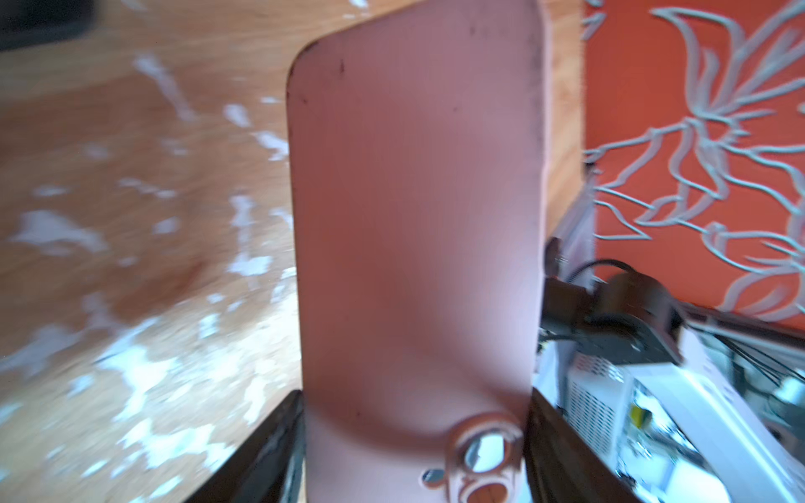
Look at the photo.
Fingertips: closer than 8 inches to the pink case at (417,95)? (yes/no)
Yes.
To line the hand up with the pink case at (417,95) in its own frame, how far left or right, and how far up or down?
Right 0.1 inches, up 3.4 inches.
